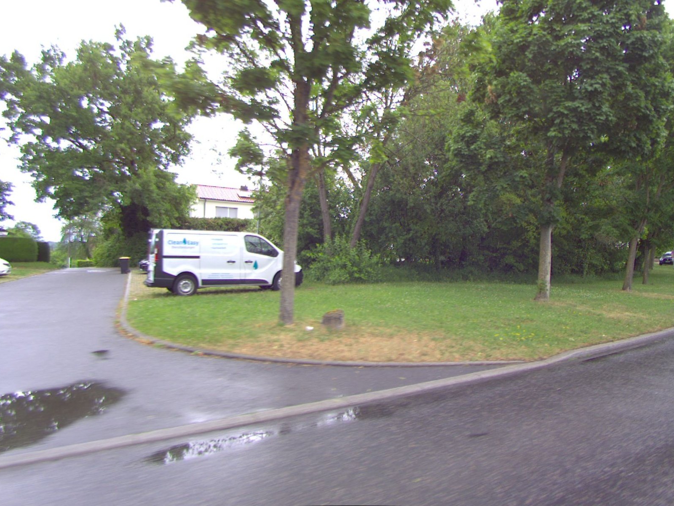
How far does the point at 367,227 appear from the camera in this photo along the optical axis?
18031 millimetres

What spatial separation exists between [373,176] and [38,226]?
82.8 meters

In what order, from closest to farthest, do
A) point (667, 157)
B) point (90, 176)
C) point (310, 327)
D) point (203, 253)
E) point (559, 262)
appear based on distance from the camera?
point (310, 327) → point (203, 253) → point (667, 157) → point (559, 262) → point (90, 176)

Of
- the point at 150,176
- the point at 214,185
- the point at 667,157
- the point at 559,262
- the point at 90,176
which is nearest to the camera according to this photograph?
the point at 667,157

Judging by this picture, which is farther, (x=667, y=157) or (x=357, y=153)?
(x=667, y=157)

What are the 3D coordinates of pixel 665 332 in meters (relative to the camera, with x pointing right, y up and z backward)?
(6.97, -1.63, -8.48)

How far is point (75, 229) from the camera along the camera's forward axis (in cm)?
6390

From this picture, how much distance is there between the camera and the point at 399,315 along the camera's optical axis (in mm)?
8540

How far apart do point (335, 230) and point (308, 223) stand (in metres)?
1.17

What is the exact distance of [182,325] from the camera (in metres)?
7.50

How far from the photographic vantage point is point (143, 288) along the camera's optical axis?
14.0 m

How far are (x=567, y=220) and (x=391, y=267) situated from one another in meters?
11.9

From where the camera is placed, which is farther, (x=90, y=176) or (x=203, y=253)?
(x=90, y=176)

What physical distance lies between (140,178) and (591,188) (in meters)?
27.7

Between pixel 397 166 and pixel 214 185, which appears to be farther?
pixel 214 185

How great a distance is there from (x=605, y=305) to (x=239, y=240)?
34.9 feet

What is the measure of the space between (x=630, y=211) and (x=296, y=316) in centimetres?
1569

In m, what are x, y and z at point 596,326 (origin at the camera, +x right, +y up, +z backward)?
(5.27, -1.43, -8.19)

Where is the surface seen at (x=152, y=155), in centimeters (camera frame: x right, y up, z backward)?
(-1567, 799, -3610)

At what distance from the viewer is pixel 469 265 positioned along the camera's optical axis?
62.1 ft

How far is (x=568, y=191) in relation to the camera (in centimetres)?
1952

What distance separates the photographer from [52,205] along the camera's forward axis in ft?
109

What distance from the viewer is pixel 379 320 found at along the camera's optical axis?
7930 mm
